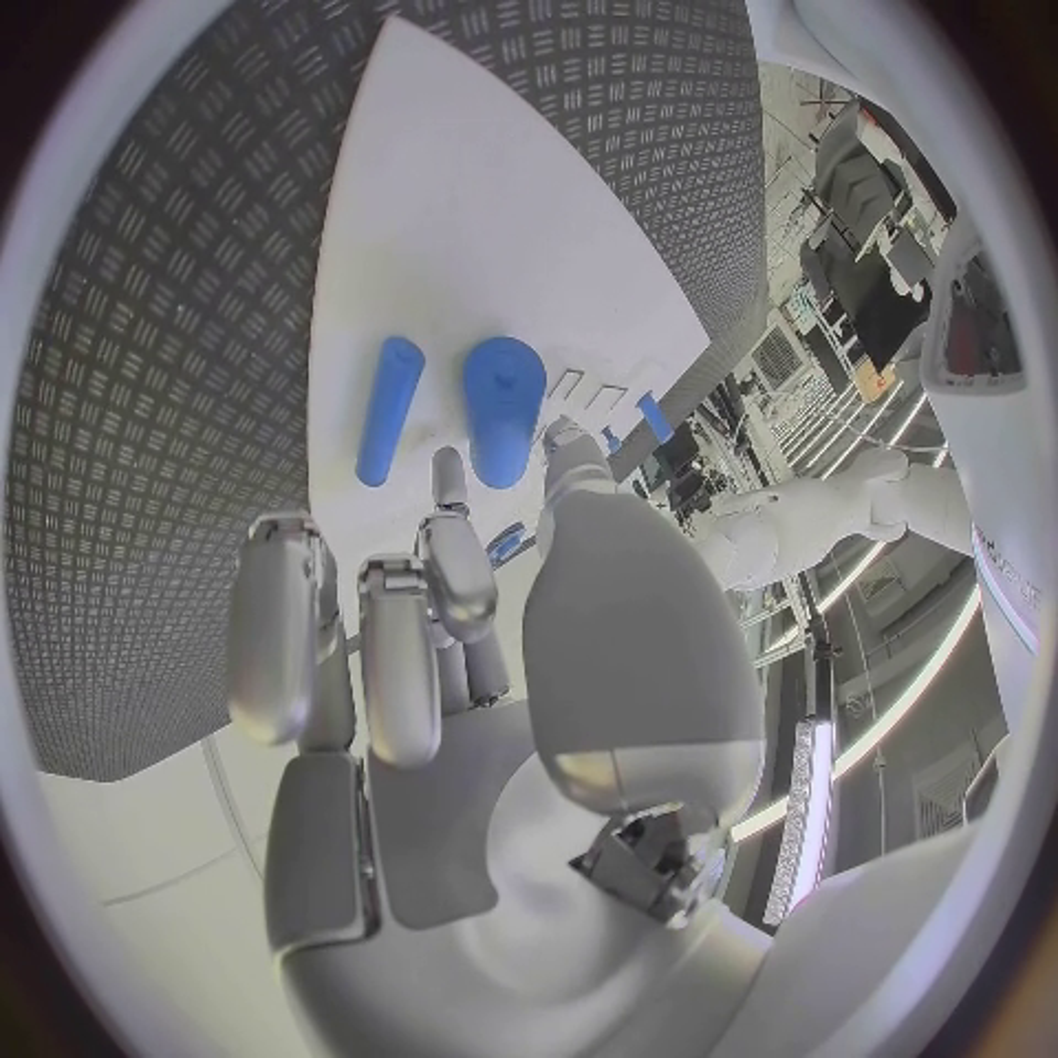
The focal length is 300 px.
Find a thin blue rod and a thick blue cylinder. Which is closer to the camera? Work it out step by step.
Thin blue rod: at (391, 411), depth ~ 9.0 cm
Thick blue cylinder: at (501, 411), depth ~ 11.0 cm
Depths: 9.0 < 11.0
Answer: thin blue rod
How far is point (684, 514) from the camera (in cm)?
177.3
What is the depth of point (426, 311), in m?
0.088
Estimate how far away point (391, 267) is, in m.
0.069
